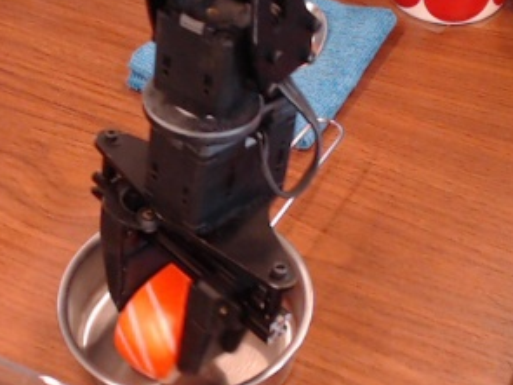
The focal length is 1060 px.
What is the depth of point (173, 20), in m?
0.324
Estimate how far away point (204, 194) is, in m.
0.355
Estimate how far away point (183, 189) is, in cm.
35.8
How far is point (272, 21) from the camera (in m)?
0.314
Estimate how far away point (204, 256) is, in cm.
38.2
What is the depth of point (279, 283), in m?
0.351
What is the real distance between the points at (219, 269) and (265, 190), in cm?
3.3
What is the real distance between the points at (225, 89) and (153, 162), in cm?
5.0
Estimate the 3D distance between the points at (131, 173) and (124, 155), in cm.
1.0
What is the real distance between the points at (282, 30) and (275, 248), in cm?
7.9
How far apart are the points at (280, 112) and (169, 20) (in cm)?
5.7
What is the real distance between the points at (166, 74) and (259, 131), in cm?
4.0
